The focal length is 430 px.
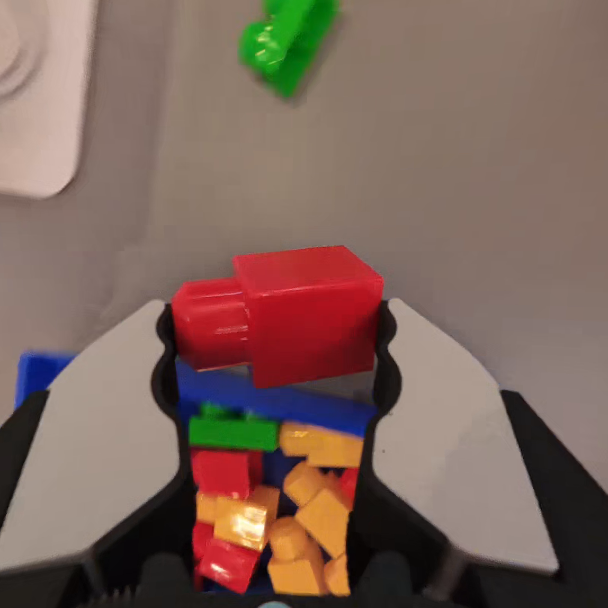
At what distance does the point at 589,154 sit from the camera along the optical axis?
0.890 ft

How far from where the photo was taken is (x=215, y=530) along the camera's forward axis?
11.36 inches

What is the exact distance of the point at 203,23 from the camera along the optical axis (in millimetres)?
317

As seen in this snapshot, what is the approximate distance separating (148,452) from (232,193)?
0.267 meters

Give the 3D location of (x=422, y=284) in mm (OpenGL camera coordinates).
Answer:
(78, 11, -292)

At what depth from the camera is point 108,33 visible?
0.332 m

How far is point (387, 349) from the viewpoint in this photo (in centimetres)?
10.3

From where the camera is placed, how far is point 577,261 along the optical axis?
0.274 m

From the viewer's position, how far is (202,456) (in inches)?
11.37

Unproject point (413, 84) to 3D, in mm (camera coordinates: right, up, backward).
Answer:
(69, 140, -290)

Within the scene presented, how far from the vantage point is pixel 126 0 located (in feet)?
1.079

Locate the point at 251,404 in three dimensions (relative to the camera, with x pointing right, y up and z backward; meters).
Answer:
(-0.027, -0.052, -0.210)

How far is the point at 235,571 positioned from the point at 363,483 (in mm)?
275

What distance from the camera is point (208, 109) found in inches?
12.53

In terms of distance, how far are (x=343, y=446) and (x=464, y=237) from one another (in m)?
0.156
